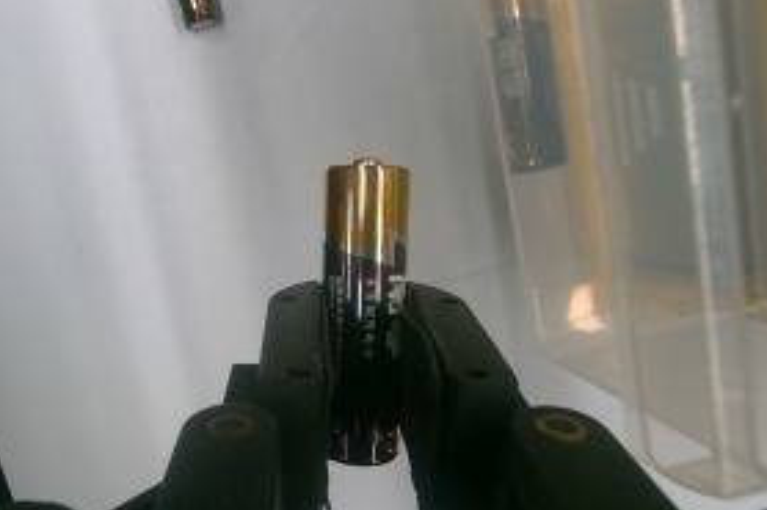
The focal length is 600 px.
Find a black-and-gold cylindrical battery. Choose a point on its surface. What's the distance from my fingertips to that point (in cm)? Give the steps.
Where the fingertips would meet: pixel (360, 354), depth ~ 11.2 cm
Black-and-gold cylindrical battery: pixel (365, 249), depth ~ 9.8 cm
Ahead = object depth - fingertip depth = 9.8 - 11.2 = -1.4 cm
Right of the fingertips ~ 0.0 cm
Down from the fingertips ~ -1.8 cm
Distance = sqrt(ahead**2 + right**2 + down**2) = sqrt((-1.4)**2 + 0.0**2 + (-1.8)**2) = 2.3 cm
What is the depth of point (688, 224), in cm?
21.9
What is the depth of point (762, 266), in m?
0.18
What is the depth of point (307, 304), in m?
0.10
